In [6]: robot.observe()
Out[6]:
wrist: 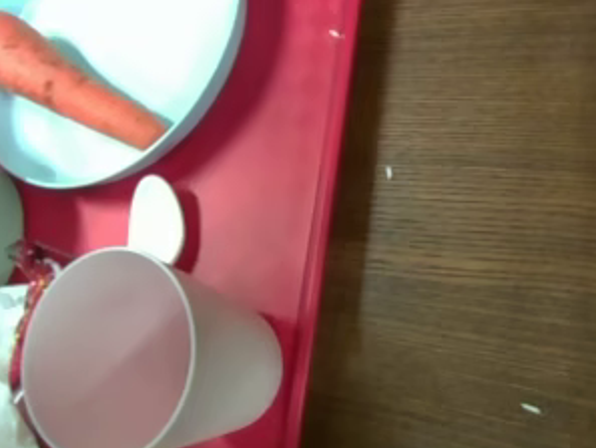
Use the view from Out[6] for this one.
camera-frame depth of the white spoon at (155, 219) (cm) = 34
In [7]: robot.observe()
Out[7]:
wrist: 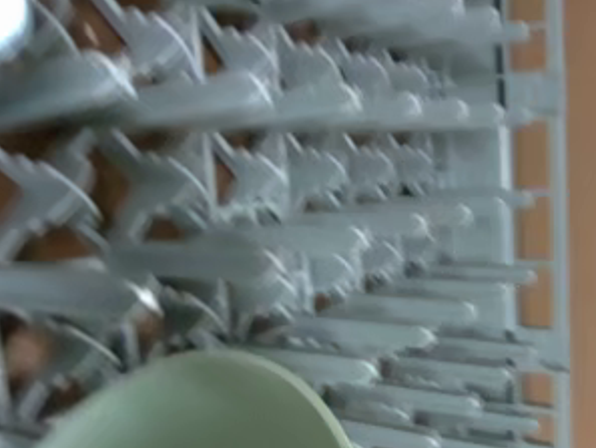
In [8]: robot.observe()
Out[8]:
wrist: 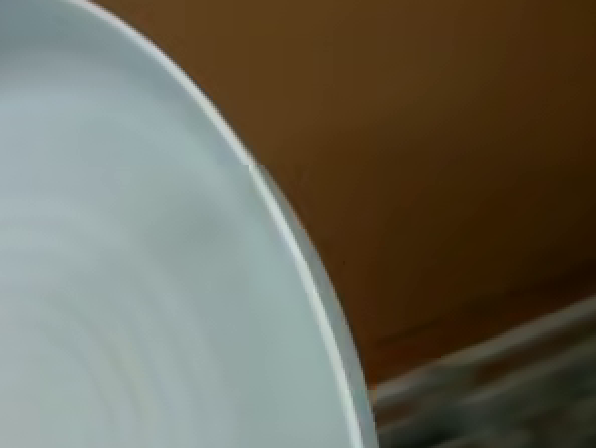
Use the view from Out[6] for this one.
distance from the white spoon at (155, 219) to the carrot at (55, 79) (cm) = 10
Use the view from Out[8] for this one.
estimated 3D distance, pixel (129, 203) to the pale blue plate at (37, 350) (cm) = 4
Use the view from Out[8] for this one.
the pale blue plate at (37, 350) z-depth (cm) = 15
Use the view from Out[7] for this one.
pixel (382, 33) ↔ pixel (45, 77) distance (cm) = 25
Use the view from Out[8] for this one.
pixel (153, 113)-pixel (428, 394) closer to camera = pixel (153, 113)
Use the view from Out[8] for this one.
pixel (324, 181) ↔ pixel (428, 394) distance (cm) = 15
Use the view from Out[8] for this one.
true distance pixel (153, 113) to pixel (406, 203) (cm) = 32
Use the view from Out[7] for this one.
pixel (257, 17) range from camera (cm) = 33
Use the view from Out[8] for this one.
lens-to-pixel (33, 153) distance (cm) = 15
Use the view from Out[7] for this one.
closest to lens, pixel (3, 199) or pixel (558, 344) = pixel (3, 199)
